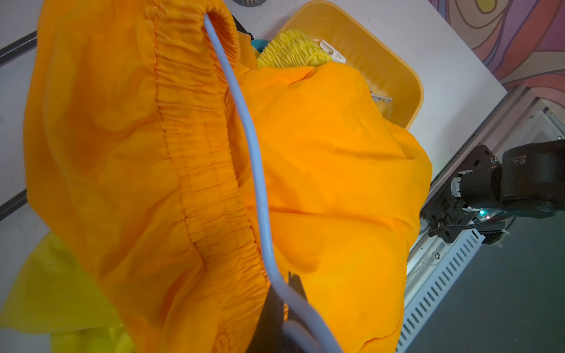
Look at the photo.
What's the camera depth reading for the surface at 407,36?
Around 42.3 centimeters
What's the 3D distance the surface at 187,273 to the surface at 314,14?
Around 39.2 centimeters
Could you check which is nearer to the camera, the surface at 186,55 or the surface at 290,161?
The surface at 186,55
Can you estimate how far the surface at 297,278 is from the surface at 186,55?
Around 12.7 centimeters
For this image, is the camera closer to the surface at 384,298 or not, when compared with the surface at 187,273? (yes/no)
No
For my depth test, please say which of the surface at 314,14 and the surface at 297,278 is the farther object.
The surface at 314,14
